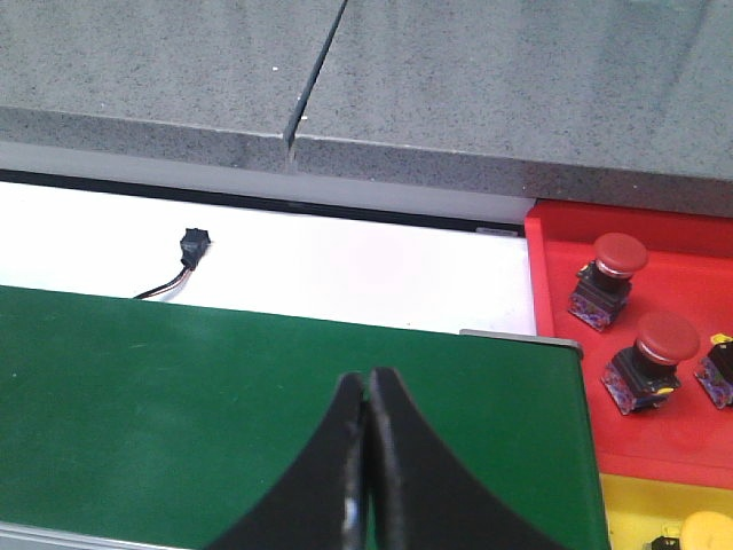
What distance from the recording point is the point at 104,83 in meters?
0.51

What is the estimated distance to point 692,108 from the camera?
50.8 centimetres

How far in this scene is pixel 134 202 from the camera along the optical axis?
1.782ft

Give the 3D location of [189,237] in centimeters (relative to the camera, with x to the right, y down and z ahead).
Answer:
(-15.9, -2.2, 49.4)

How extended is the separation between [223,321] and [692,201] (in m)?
0.38

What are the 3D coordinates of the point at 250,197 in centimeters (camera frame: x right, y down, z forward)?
(-11.8, -6.4, 54.9)

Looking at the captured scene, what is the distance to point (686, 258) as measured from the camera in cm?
50.0

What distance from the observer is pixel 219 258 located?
1.626ft

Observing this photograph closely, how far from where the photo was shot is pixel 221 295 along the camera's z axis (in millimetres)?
467

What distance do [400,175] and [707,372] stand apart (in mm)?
275

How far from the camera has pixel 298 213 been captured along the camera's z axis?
1.768 ft

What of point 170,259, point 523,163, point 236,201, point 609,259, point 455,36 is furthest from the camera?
point 455,36

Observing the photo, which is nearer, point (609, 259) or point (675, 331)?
point (675, 331)

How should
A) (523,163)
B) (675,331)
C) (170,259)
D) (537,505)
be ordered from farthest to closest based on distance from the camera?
(170,259) > (523,163) > (675,331) > (537,505)

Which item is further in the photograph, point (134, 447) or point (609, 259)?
point (609, 259)

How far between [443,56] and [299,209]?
0.690 ft

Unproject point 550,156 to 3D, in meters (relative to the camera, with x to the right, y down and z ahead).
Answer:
(0.145, -0.086, 0.454)

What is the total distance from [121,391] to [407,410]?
0.28 meters

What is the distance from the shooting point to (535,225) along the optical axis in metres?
0.49

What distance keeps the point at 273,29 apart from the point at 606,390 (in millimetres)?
471

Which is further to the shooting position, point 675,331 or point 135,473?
point 675,331

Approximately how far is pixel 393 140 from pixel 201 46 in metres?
0.24

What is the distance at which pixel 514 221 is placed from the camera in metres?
0.52
